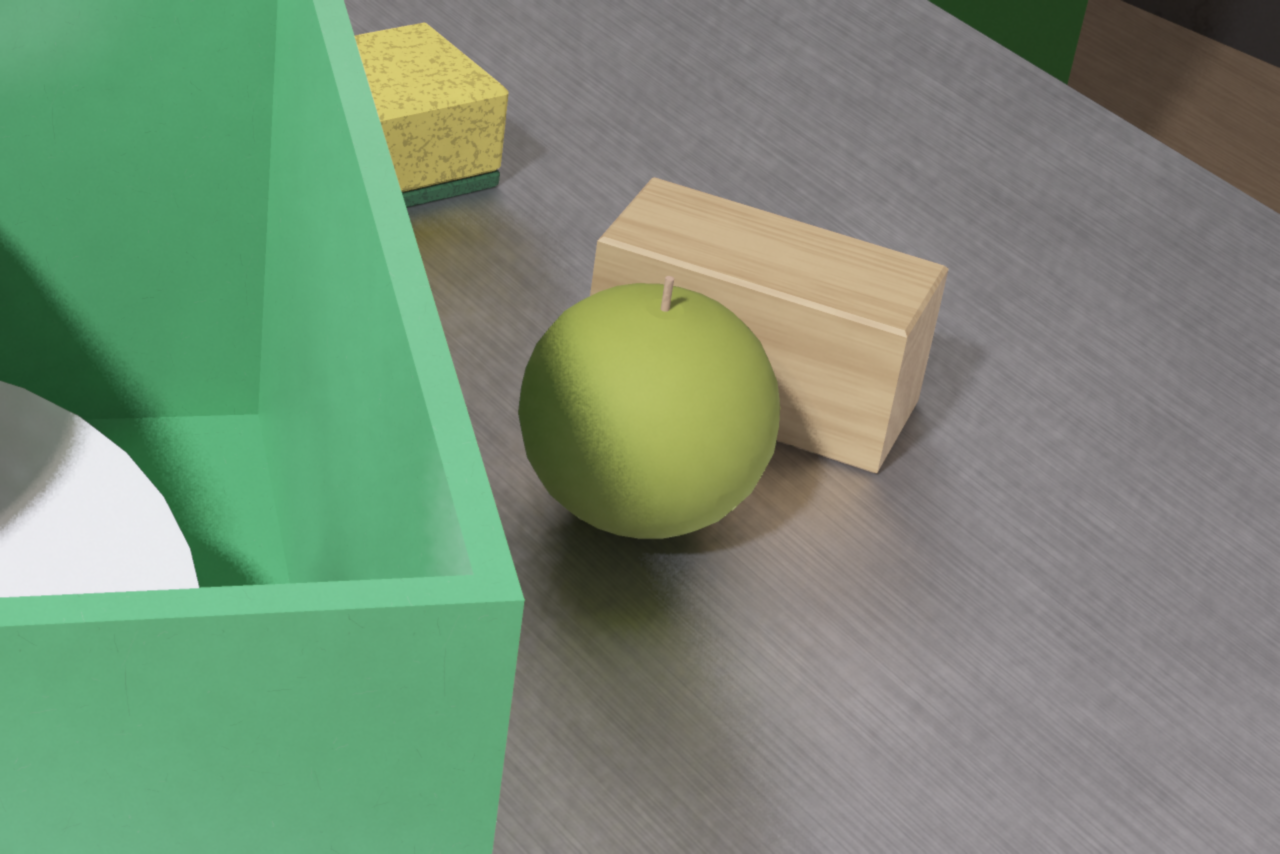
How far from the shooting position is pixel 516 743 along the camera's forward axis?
648 mm

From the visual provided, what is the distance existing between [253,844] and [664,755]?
22.0 cm

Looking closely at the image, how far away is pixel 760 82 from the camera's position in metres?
0.977

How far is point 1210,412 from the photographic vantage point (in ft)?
2.694

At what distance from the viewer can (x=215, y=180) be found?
0.698 metres

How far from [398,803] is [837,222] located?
48.1 cm

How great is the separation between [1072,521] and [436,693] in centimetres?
36.7

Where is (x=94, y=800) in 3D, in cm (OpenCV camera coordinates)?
(-9.4, 6.4, 43.0)

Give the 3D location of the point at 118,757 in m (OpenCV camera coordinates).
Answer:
(-0.089, 0.056, 0.426)

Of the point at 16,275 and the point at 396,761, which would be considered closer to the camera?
the point at 396,761

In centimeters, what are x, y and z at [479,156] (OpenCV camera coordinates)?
(-5.6, -9.4, 87.0)

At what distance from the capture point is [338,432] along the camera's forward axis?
584 millimetres

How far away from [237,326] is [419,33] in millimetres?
198

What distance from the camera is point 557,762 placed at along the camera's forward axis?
64.4cm

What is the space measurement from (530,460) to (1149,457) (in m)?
0.210

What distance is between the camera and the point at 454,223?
2.819 ft

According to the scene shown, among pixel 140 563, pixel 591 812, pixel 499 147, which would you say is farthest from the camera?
pixel 499 147

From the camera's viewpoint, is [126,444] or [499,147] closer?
[126,444]

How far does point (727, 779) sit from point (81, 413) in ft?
0.743

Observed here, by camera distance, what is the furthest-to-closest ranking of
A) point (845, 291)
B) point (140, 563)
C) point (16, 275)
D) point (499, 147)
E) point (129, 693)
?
point (499, 147), point (845, 291), point (16, 275), point (140, 563), point (129, 693)

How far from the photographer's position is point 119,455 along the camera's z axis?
61.3 cm

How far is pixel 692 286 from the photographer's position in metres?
0.757

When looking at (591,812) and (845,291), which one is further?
(845,291)
